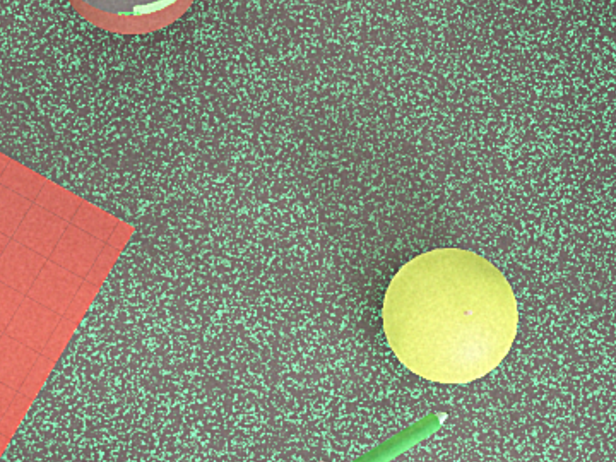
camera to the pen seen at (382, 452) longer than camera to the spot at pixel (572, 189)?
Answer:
No
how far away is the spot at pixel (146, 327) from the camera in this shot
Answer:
65.0 cm
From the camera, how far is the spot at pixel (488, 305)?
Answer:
60.5 cm
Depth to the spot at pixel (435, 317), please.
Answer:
60.2 cm
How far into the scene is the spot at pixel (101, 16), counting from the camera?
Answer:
63.8 cm
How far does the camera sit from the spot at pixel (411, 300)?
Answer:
60.9 cm
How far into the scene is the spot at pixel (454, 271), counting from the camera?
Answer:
60.9 cm
